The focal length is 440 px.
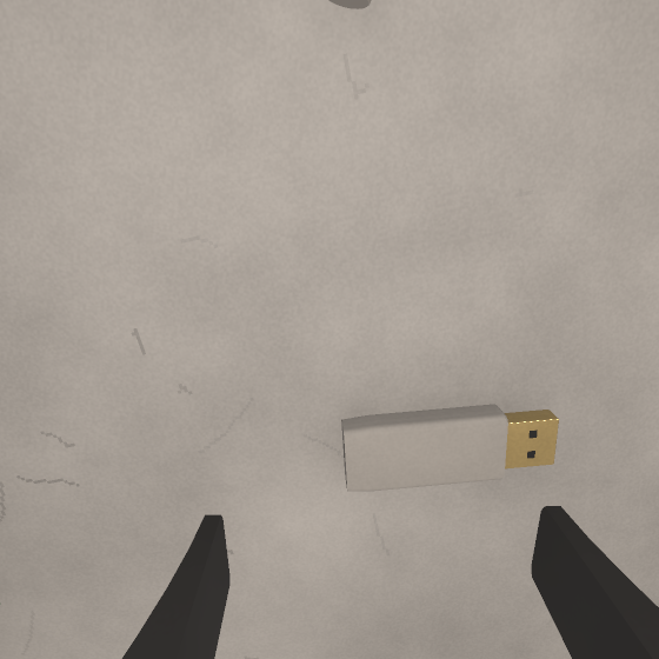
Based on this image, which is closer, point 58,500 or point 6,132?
point 6,132

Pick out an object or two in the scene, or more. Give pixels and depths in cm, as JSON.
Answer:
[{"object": "plug", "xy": [444, 446], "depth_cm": 9.6}]

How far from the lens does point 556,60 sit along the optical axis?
0.262 feet

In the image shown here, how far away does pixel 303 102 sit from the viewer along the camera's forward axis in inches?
3.14

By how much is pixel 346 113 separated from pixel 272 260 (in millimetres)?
30

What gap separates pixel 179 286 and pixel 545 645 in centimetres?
14.2

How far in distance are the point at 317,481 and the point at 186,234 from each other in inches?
2.49

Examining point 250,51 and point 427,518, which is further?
point 427,518

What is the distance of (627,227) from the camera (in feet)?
0.297

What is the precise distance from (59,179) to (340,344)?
6.2cm

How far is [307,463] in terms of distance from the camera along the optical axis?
0.342 feet

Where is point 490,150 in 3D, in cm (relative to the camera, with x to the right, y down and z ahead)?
(3.0, -3.4, 8.4)

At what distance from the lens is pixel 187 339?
9.3cm

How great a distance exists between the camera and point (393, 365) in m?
0.097

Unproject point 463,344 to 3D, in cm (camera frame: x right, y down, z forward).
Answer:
(2.9, 0.3, 9.7)

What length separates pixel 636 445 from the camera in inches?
4.24

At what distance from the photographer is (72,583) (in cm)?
11.2
